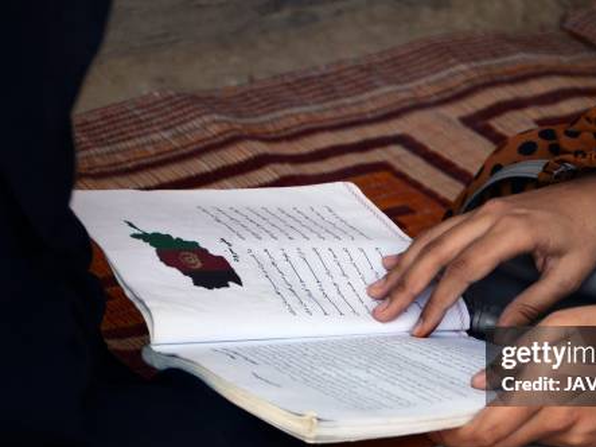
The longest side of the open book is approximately 32.0 centimetres.
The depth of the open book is 116.9 centimetres.
